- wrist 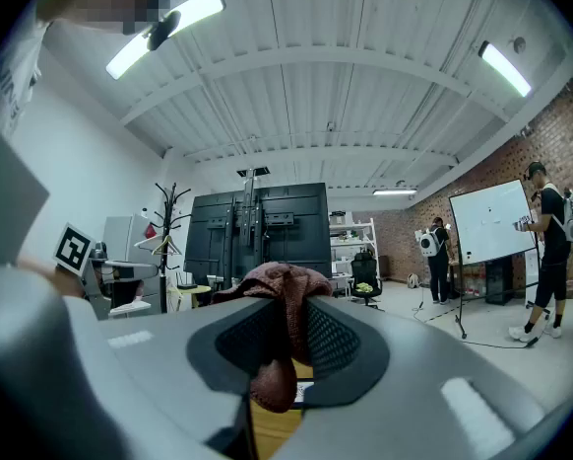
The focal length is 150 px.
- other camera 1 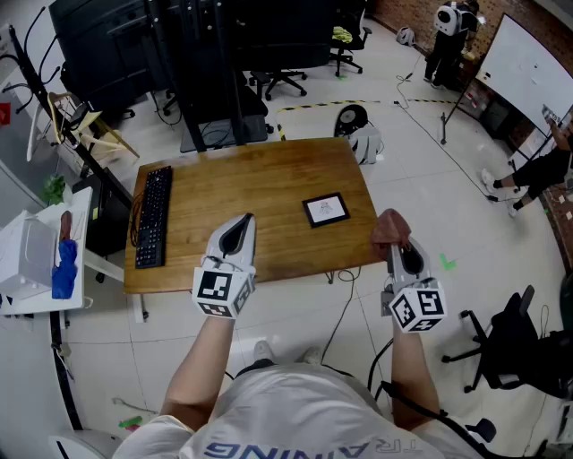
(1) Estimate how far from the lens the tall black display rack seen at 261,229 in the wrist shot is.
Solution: Around 0.92 m.
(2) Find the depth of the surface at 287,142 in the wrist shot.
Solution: About 2.12 m from the camera.
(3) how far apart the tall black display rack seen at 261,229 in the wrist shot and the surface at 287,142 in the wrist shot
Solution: approx 1.84 m
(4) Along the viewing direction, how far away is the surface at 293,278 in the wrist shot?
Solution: Somewhere near 0.10 m.
